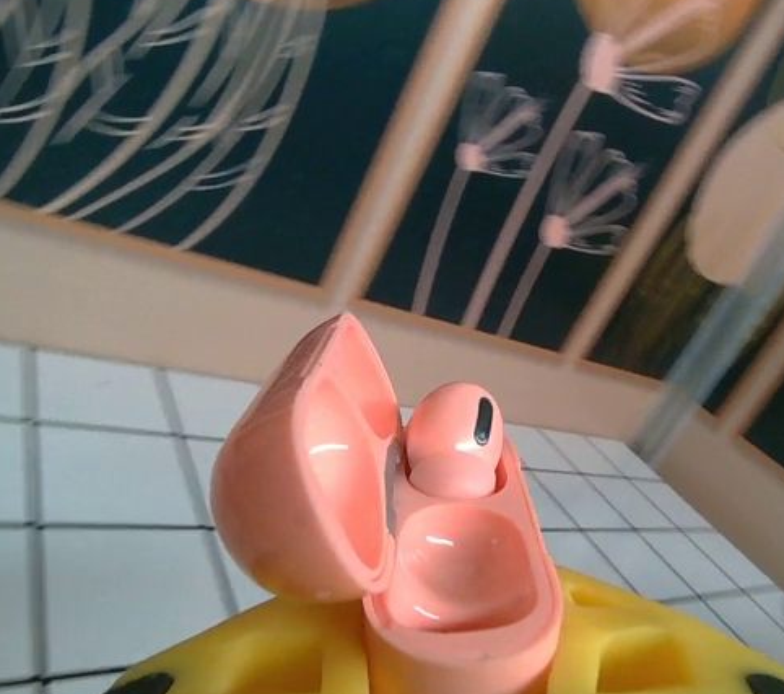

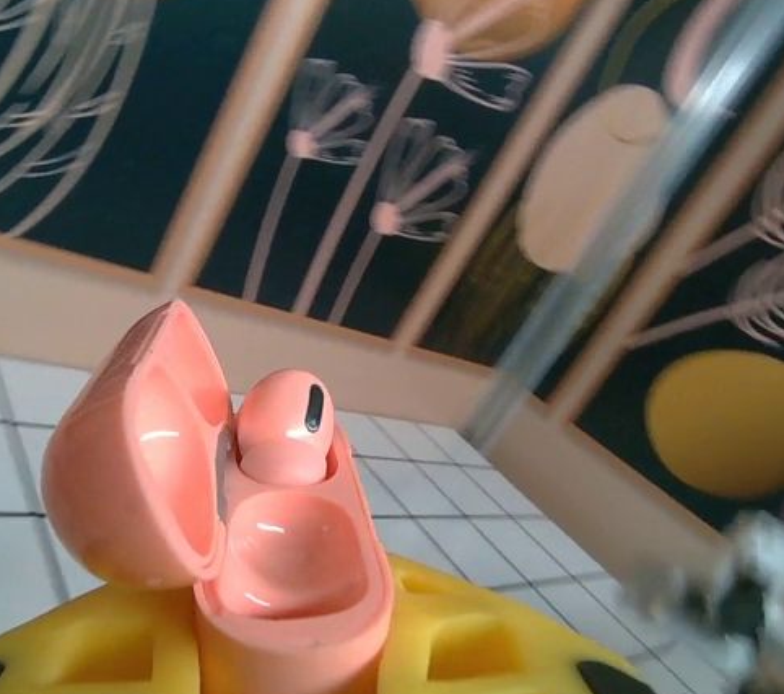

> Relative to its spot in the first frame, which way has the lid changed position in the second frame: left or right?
left
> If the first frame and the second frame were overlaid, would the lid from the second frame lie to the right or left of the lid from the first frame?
left
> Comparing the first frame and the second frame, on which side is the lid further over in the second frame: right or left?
left
